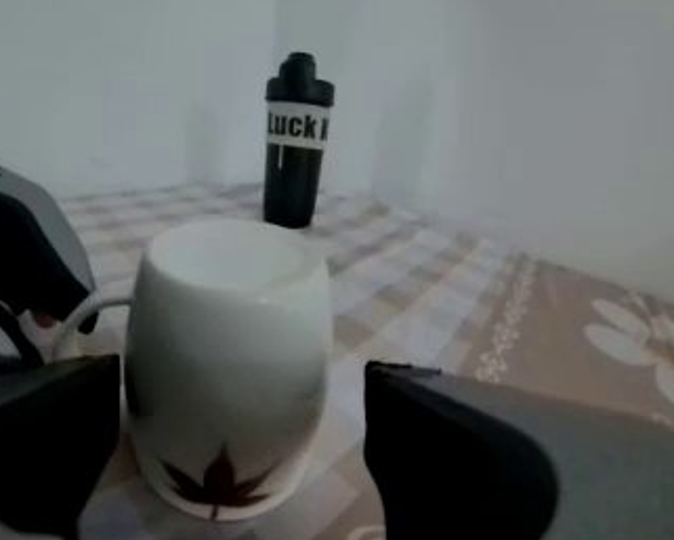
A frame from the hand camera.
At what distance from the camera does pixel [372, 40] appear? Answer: Roughly 50.2 cm from the viewpoint.
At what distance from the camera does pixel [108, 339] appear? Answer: Roughly 17.1 cm from the viewpoint.
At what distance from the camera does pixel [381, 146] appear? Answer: Roughly 56.6 cm from the viewpoint.
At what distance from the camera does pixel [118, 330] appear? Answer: Roughly 18.0 cm from the viewpoint.
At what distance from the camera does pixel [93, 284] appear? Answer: Roughly 11.6 cm from the viewpoint.
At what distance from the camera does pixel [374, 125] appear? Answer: Roughly 56.0 cm from the viewpoint.
